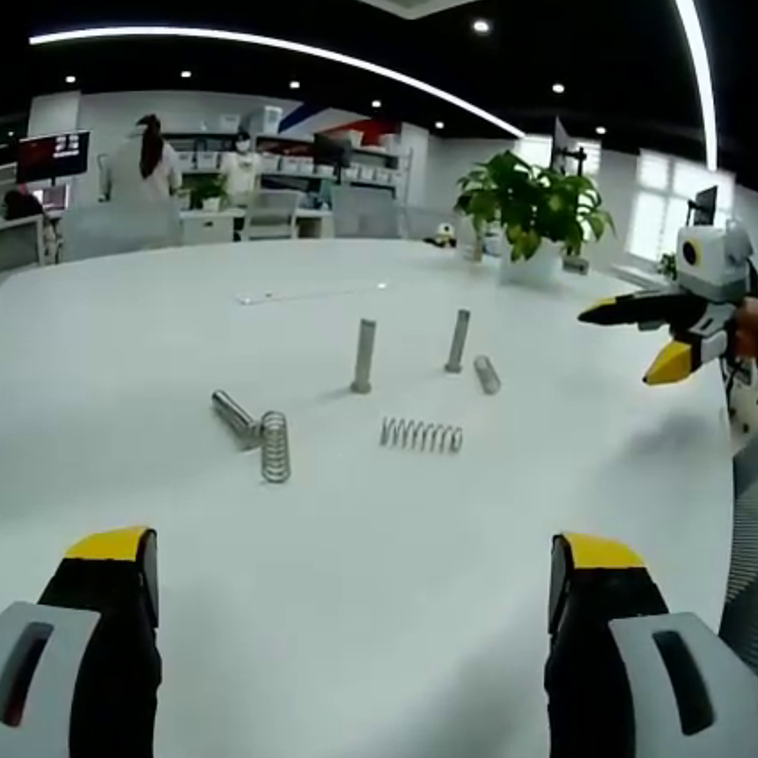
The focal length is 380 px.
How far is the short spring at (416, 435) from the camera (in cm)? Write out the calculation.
Real span ~ 5.4 cm
Edges: (382, 431), (462, 441)
Span in pixels = sqrt((462 - 382)**2 + (441 - 431)**2) = 81 px
Distance from the camera = focal length * real span / span in pixels = 380 * 5.4 / 81 = 25.3 cm
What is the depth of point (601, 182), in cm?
419.5
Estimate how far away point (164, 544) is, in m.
0.143
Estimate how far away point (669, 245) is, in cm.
353.2
